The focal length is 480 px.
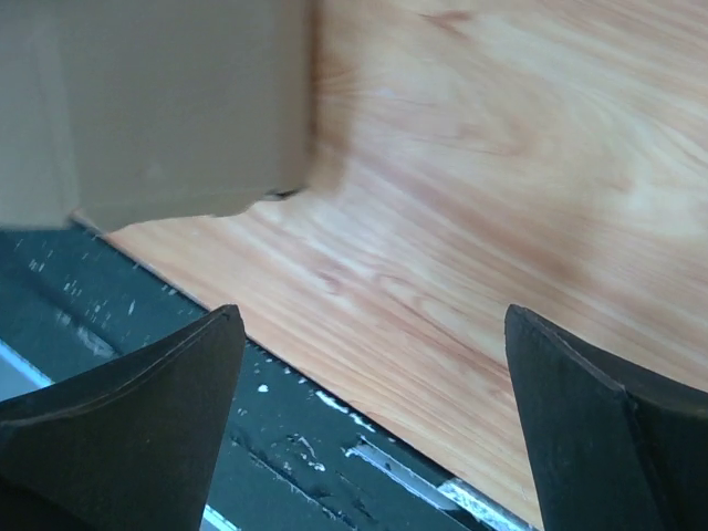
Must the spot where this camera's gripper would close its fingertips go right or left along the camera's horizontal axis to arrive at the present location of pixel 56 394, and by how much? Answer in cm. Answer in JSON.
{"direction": "left", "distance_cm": 5.2}

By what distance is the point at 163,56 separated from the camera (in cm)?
17.3

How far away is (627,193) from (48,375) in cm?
38.8

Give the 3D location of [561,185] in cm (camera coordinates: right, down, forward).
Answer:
(9.6, -3.7, 21.5)

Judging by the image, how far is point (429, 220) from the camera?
0.240 m

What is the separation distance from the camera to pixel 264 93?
201mm

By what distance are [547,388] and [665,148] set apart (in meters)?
0.150

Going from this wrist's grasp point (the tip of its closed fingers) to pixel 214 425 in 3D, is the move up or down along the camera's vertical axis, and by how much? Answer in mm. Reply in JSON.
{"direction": "down", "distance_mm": 24}

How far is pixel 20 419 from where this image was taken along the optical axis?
6.3 cm

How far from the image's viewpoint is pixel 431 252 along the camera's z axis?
0.793 ft

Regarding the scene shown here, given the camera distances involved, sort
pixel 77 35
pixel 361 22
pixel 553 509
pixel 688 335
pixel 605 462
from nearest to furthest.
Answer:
pixel 605 462, pixel 553 509, pixel 77 35, pixel 688 335, pixel 361 22

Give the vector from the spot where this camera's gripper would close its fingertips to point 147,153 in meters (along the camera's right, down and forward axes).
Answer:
(-0.077, -0.059, 0.030)

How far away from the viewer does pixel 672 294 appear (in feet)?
0.673

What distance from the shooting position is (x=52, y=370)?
1.137 ft

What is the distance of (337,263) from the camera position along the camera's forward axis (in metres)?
0.261

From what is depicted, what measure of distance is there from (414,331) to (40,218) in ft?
0.563

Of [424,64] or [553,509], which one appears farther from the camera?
[424,64]

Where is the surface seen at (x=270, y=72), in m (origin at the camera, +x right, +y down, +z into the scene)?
(-0.035, -0.081, 0.200)

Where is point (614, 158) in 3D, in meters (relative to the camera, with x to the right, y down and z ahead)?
(0.116, -0.048, 0.205)

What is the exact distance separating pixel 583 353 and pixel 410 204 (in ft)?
0.502

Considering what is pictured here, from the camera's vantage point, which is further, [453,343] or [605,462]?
[453,343]

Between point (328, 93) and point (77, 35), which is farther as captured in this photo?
point (328, 93)

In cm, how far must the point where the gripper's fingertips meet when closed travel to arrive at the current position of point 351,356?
12.2

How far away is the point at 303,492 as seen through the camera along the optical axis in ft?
0.944

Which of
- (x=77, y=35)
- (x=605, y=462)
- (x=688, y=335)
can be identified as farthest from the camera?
(x=688, y=335)

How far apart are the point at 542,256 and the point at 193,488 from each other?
0.585 ft

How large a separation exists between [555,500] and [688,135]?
0.559 ft
